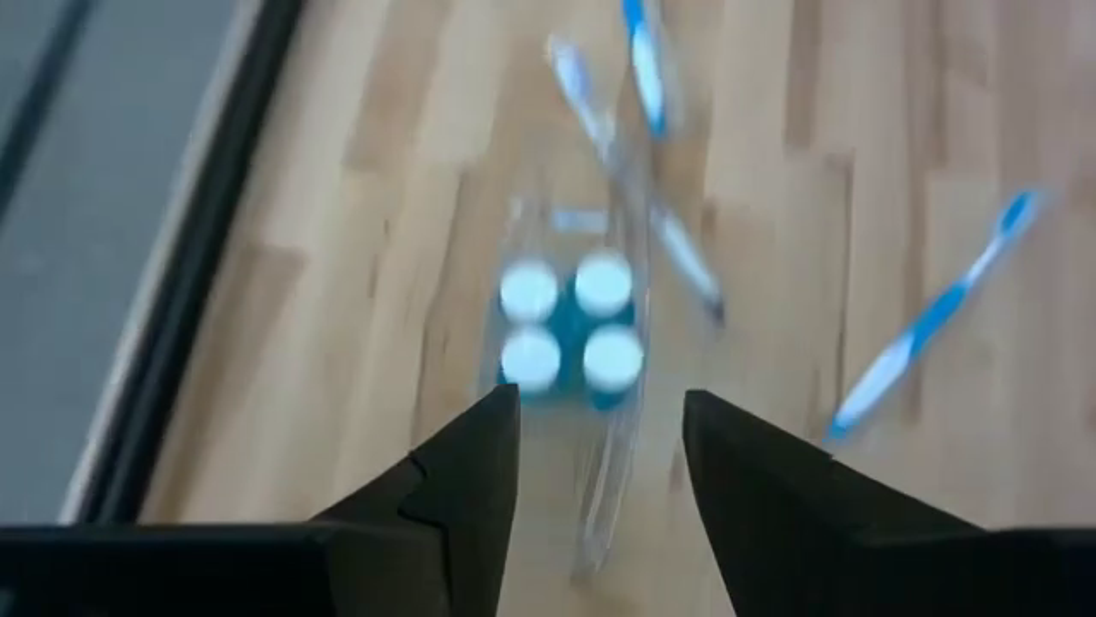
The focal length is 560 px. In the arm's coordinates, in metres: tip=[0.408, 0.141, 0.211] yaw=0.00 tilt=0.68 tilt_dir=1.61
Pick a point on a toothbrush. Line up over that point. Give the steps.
Toothbrush: at (903, 352)
Going straight down, the gripper lands at: (586, 469)
Gap right in the image ≈ 0.177 m
Gap up in the image ≈ 0.060 m
Image right, in the arm's axes = (cos(yaw), sin(yaw)) = (cos(0.00), sin(0.00)) = (1.000, 0.000)
Image up, in the arm's axes = (-sin(yaw), cos(yaw)) = (0.000, 1.000)
Move = gap right × image right + gap up × image up = 0.177 × (1.000, 0.000) + 0.060 × (0.000, 1.000) = (0.177, 0.060) m
New position = tip + move = (0.408, 0.141) + (0.177, 0.060) = (0.585, 0.201) m
Distance to move = √(0.177² + 0.060²) = 0.187 m
Already lined up (within 0.02 m)? 0.187 ≥ 0.02, so no
